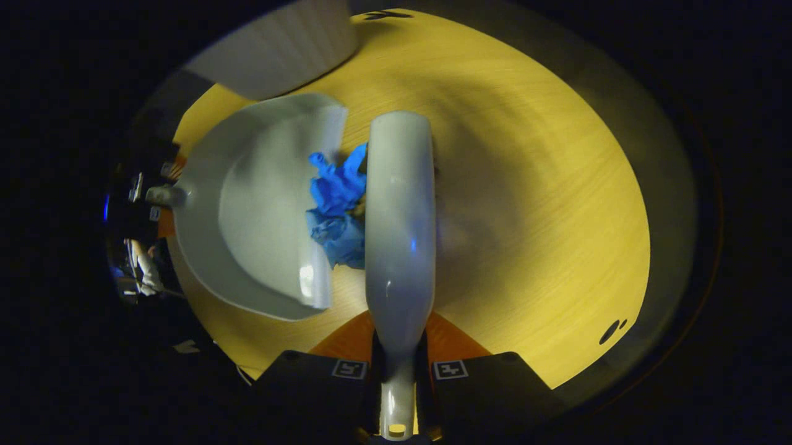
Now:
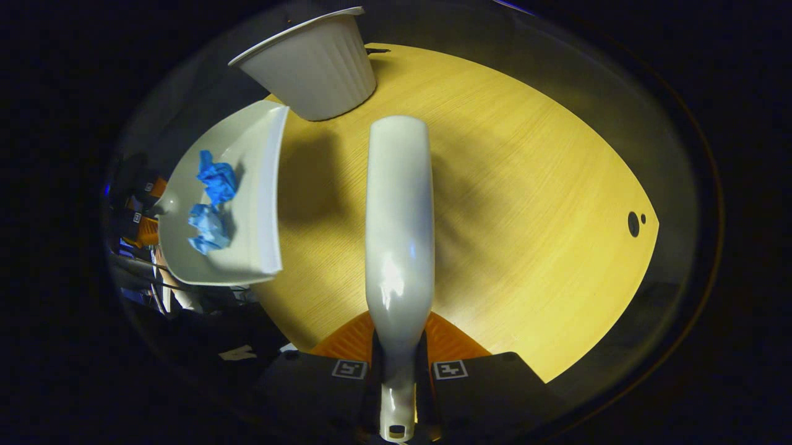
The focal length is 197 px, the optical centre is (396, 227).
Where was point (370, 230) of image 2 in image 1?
moved
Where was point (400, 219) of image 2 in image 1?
moved
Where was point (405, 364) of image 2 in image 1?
on the gripper
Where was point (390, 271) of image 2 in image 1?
moved
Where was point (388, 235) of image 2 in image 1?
moved
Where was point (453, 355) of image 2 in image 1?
on the gripper
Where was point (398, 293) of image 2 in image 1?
moved
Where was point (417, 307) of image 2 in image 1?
moved
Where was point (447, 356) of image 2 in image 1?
on the gripper
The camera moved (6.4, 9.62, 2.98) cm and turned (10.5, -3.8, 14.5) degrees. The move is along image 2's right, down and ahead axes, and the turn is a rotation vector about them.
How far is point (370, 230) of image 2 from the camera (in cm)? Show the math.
Match in image 1: it moved, so can't triangulate
Estimated depth ≈ 9.0 cm
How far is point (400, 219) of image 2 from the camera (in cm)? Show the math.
Match in image 1: it moved, so can't triangulate
Estimated depth ≈ 8.8 cm
